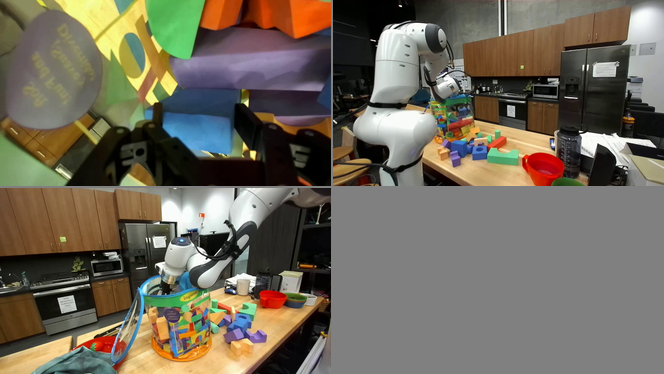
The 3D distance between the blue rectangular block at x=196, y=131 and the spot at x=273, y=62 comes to 0.081 m.
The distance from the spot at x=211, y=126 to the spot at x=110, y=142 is 0.078 m.
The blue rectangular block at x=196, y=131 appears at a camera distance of 0.151 m.
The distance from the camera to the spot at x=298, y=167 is 0.116 m.
